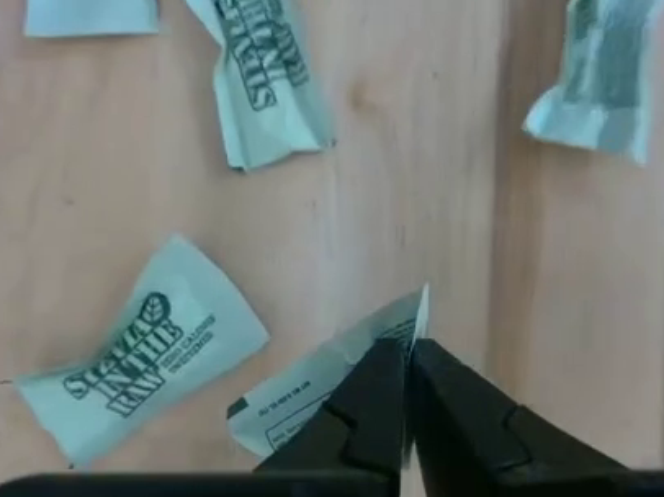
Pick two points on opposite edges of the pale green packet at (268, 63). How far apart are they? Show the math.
Actual size: about 2.4 cm
Edges: (215, 78), (307, 53)
Size in the image = sqrt((307 - 215)^2 + (78 - 53)^2) = 95 px
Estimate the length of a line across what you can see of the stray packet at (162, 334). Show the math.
Actual size: about 6.1 cm
Edges: (46, 428), (230, 281)
Size in the image = sqrt((230 - 46)^2 + (428 - 281)^2) = 236 px
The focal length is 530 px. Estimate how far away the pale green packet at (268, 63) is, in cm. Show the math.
Depth = focal length * actual size / size in the image = 530 * 2.4 / 95 = 13.4 cm
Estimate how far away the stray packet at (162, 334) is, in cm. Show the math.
Depth = focal length * actual size / size in the image = 530 * 6.1 / 236 = 13.7 cm
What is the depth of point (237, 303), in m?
0.133
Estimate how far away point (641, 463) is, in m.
0.127
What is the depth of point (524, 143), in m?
0.130
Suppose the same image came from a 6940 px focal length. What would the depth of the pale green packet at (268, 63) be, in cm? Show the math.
Depth = focal length * actual size / size in the image = 6940 * 2.4 / 95 = 175.3 cm
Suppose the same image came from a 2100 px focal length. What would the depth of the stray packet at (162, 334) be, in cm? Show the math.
Depth = focal length * actual size / size in the image = 2100 * 6.1 / 236 = 54.3 cm
